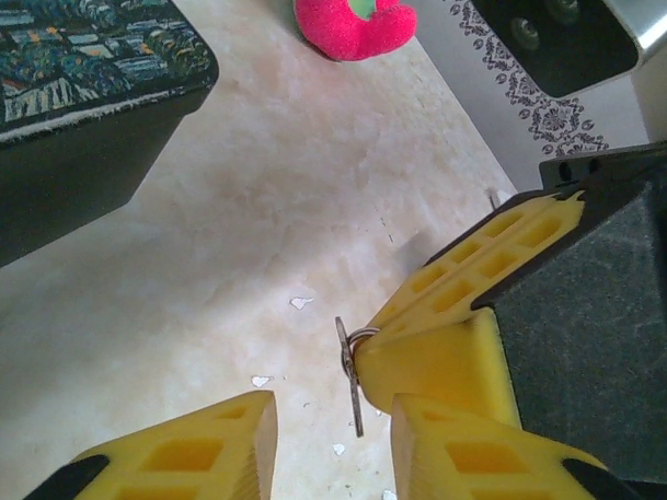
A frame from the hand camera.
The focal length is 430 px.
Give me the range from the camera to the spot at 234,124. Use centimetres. 27.2 cm
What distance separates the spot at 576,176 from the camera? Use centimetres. 12.7 cm
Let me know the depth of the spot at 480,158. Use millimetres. 535 mm
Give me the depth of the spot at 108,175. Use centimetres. 15.1 cm
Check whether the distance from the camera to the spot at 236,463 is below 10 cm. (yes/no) yes
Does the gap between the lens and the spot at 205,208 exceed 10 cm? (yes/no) yes
